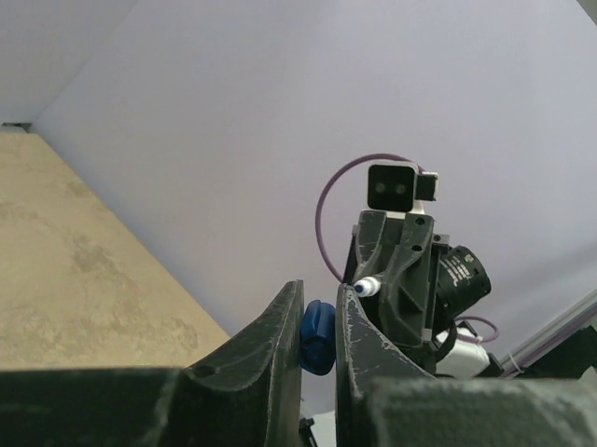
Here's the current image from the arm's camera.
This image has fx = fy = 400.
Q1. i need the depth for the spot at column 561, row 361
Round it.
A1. 0.74 m

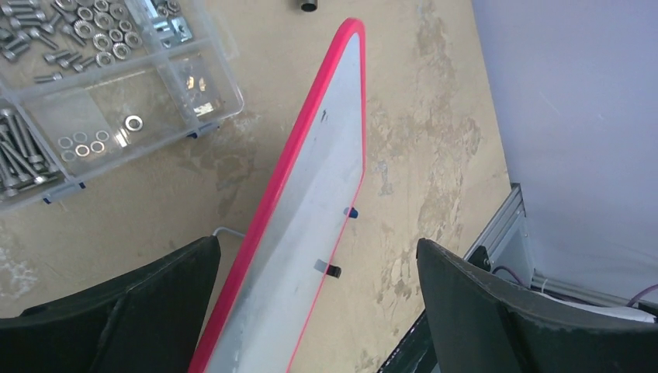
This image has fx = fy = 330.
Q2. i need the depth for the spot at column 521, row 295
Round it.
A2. 0.09 m

